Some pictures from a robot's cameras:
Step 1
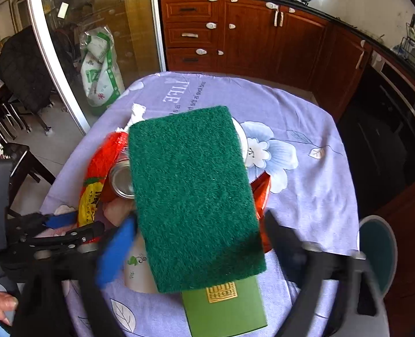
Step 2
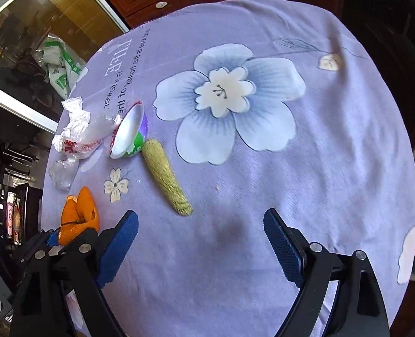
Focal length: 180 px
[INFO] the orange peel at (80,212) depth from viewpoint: 16.9 centimeters
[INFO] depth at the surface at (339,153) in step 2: 12.6 centimeters
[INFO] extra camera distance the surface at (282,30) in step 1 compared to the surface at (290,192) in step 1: 61.3 centimeters
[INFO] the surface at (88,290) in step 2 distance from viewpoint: 4.2 centimeters
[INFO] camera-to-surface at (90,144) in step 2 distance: 19.2 centimeters
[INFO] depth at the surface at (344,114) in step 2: 13.0 centimeters
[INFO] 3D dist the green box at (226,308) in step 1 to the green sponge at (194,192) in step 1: 9.4 centimeters
